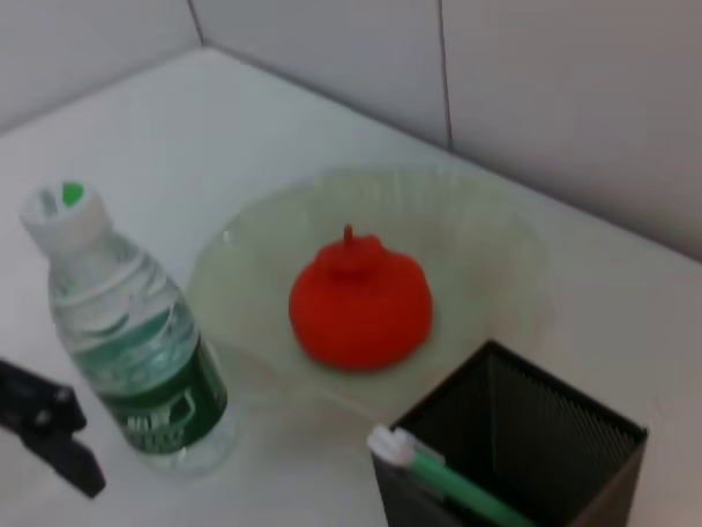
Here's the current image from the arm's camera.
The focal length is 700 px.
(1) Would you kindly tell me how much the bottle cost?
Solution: Sorry, the photo can't tell me that.
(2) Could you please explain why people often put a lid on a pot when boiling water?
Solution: A lid keeps the heat in, so the water boils faster.
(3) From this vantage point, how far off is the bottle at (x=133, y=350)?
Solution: 32.6 cm
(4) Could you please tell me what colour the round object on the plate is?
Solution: It is red.
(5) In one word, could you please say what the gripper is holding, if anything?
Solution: Nothing
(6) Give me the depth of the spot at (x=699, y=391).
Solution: 37.9 cm
